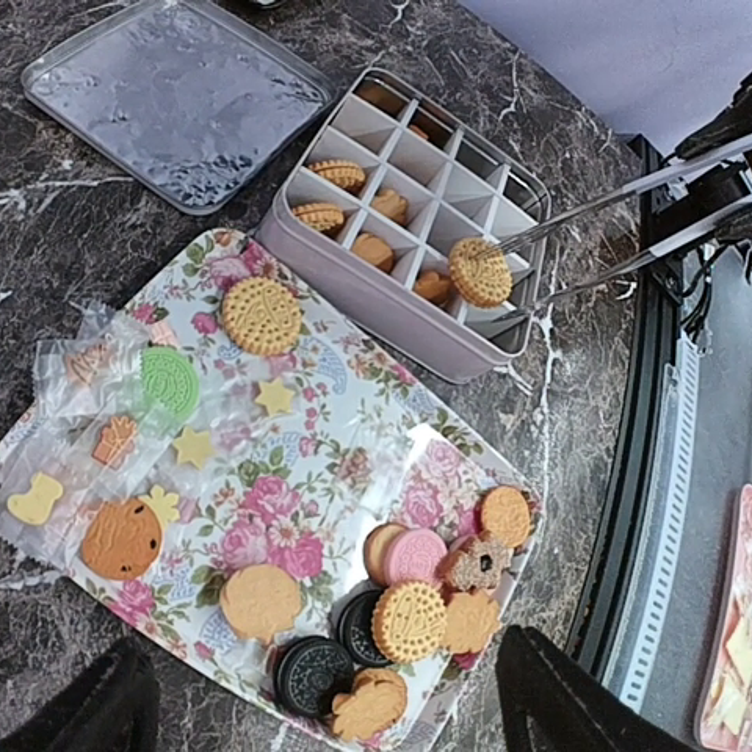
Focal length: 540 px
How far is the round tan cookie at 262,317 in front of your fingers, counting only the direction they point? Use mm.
About 235 millimeters
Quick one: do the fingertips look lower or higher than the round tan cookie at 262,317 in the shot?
Lower
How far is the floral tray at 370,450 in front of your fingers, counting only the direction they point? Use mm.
About 214 millimeters
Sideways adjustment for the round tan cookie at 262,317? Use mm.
Left: 36 millimeters
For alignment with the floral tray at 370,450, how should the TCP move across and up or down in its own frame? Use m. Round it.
Right: 0.03 meters and down: 0.08 meters
